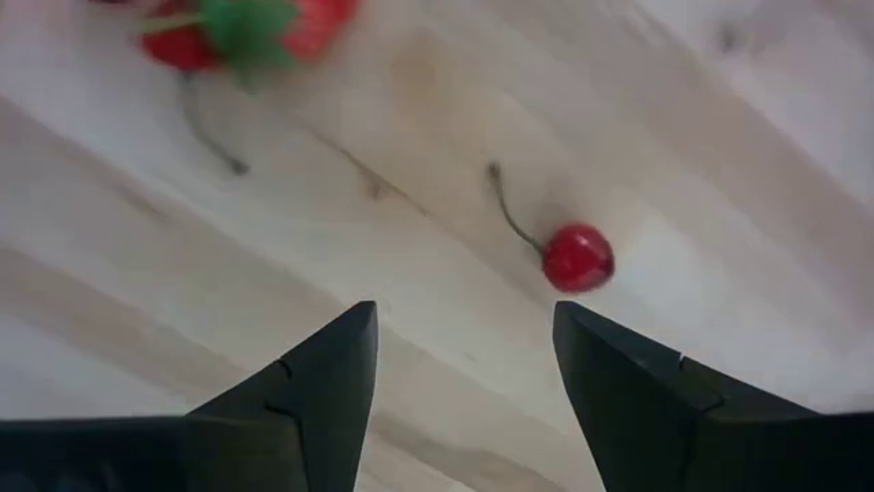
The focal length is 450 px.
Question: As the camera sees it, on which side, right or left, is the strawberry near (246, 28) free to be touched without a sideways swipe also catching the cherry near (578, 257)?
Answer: Left.

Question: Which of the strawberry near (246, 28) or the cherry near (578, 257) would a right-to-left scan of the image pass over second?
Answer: The strawberry.

